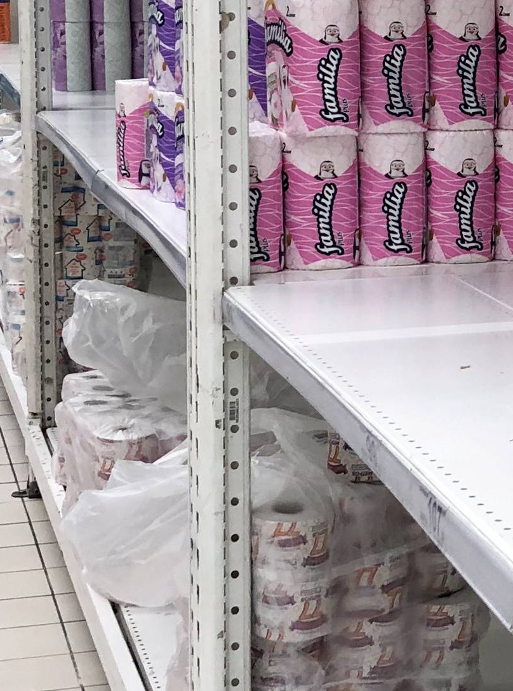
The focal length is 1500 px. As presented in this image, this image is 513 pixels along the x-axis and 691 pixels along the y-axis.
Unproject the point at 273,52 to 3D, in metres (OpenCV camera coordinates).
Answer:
(0.02, -0.42, 2.14)

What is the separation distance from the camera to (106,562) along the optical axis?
276 cm

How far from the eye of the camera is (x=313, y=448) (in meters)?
2.33

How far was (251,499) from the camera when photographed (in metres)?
2.11

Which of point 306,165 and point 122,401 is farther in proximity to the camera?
point 122,401

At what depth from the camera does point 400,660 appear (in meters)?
2.27

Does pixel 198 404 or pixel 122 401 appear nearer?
pixel 198 404

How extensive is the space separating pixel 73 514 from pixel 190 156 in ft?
3.26

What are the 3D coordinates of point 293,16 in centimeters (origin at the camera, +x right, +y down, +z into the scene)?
(5, -45, 205)

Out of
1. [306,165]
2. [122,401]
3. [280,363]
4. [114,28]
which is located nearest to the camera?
[280,363]

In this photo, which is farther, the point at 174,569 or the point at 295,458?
the point at 174,569

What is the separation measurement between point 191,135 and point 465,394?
60 cm

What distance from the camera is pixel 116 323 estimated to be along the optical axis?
3285 millimetres

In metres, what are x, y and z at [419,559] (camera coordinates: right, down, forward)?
(0.24, 0.32, 2.26)

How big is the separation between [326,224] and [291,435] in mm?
387

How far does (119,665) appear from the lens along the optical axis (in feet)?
9.08

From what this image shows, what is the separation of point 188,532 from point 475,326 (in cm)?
72

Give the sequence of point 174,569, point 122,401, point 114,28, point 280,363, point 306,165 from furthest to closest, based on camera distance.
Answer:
point 114,28 > point 122,401 > point 174,569 > point 306,165 > point 280,363

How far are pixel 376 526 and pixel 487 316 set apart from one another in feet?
1.48

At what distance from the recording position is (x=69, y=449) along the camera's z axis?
3290 mm

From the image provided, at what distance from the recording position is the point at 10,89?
4.28 metres

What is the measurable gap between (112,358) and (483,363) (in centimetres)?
168

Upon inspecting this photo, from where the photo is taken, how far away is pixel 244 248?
2.04 m
